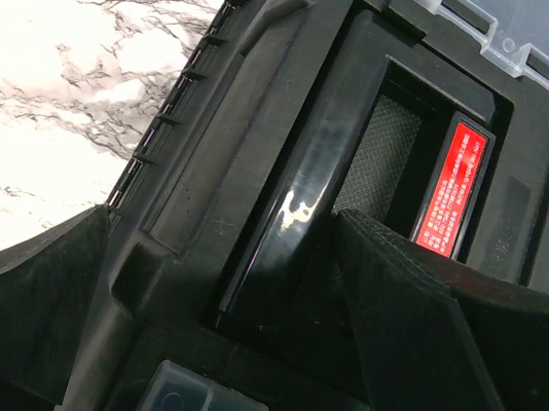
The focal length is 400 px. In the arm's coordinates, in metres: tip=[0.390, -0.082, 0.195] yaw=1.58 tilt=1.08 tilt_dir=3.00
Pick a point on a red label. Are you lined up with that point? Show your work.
Red label: at (453, 187)
Spot straight below the gripper: (222, 220)
Offset right in the picture ≈ 0.086 m
Offset up in the picture ≈ 0.012 m
Picture right, in the arm's axes = (cos(yaw), sin(yaw)) = (cos(1.58), sin(1.58)) = (-0.009, 1.000)
Picture up, in the arm's axes = (-sin(yaw), cos(yaw)) = (-1.000, -0.009)
Move = offset right · picture right + offset up · picture up = 0.086 · (-0.009, 1.000) + 0.012 · (-1.000, -0.009) = (-0.013, 0.086) m
Goal = tip + move = (0.390, -0.082) + (-0.013, 0.086) = (0.377, 0.004) m
Distance to move = √((-0.013)² + 0.086²) = 0.087 m
Lined up (within 0.02 m)? 0.087 ≥ 0.02, so no
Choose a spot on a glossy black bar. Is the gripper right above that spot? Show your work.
Glossy black bar: at (299, 207)
Spot straight below the gripper: (222, 220)
Offset right in the picture ≈ 0.021 m
Offset up in the picture ≈ 0.003 m
Picture right, in the arm's axes = (cos(yaw), sin(yaw)) = (cos(1.58), sin(1.58)) = (-0.009, 1.000)
Picture up, in the arm's axes = (-sin(yaw), cos(yaw)) = (-1.000, -0.009)
Move = offset right · picture right + offset up · picture up = 0.021 · (-0.009, 1.000) + 0.003 · (-1.000, -0.009) = (-0.003, 0.021) m
Goal = tip + move = (0.390, -0.082) + (-0.003, 0.021) = (0.387, -0.061) m
Distance to move = √((-0.003)² + 0.021²) = 0.021 m
Lined up (within 0.02 m)? 0.021 ≥ 0.02, so no
